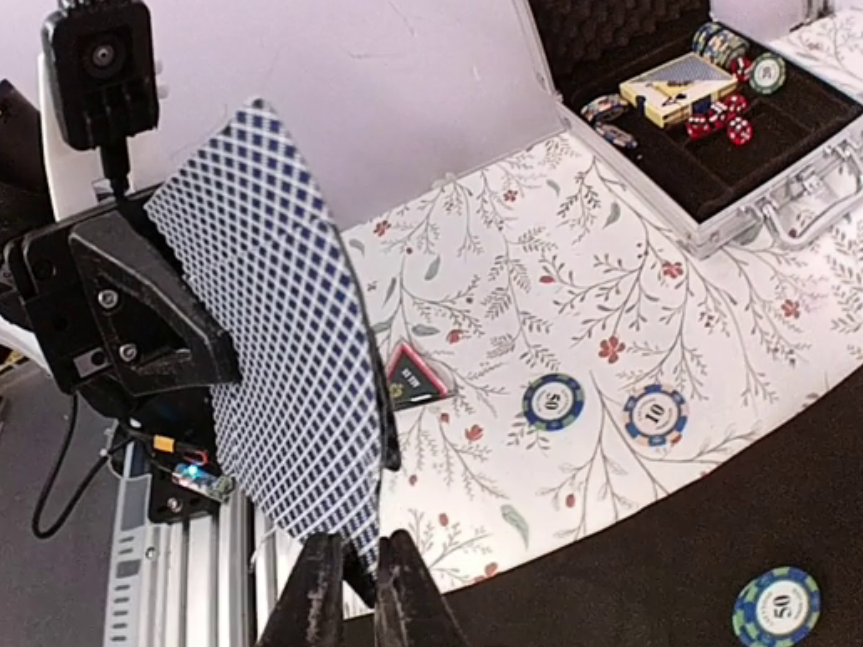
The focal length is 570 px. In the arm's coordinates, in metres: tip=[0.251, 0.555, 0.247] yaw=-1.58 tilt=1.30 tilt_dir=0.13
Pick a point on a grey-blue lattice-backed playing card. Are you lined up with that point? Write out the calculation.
Grey-blue lattice-backed playing card: at (241, 214)
Going straight down, the gripper lands at: (357, 551)
Offset right in the image ≈ -0.001 m
Offset up in the image ≈ 0.049 m
Image right, in the arm's axes = (cos(yaw), sin(yaw)) = (cos(-1.58), sin(-1.58)) = (-0.009, -1.000)
Image up, in the arm's axes = (-sin(yaw), cos(yaw)) = (1.000, -0.009)
Move = offset right * image right + offset up * image up = -0.001 * (-0.009, -1.000) + 0.049 * (1.000, -0.009) = (0.049, 0.001) m
Target = tip + move = (0.251, 0.555) + (0.049, 0.001) = (0.300, 0.556) m
Length of the move = sqrt(0.049^2 + 0.001^2) = 0.049 m
Lined up (within 0.02 m)? 0.049 >= 0.02, so no
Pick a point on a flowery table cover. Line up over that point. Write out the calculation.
Flowery table cover: at (532, 268)
Going straight down, the gripper lands at: (357, 551)
Offset right in the image ≈ 0.043 m
Offset up in the image ≈ 0.268 m
Image right, in the arm's axes = (cos(yaw), sin(yaw)) = (cos(-1.58), sin(-1.58)) = (-0.009, -1.000)
Image up, in the arm's axes = (-sin(yaw), cos(yaw)) = (1.000, -0.009)
Move = offset right * image right + offset up * image up = 0.043 * (-0.009, -1.000) + 0.268 * (1.000, -0.009) = (0.268, -0.045) m
Target = tip + move = (0.251, 0.555) + (0.268, -0.045) = (0.519, 0.510) m
Length of the move = sqrt(0.268^2 + (-0.045)^2) = 0.272 m
Already lined up (within 0.02 m)? 0.272 >= 0.02, so no
